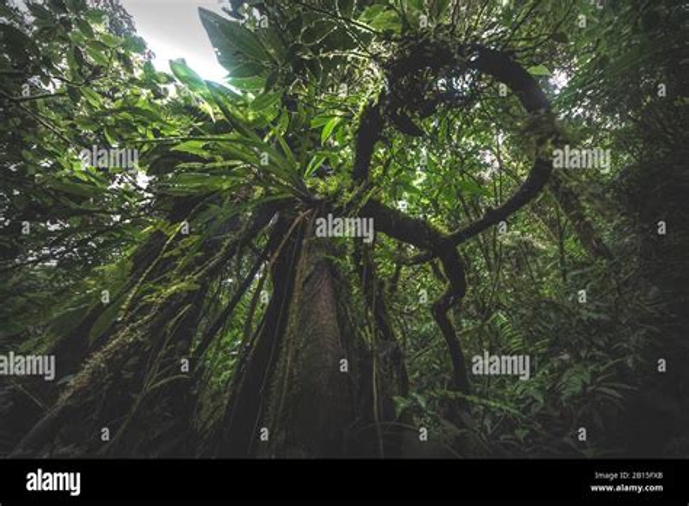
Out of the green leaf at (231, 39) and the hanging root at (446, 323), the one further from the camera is the hanging root.
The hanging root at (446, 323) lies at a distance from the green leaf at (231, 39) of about 6.3 ft.
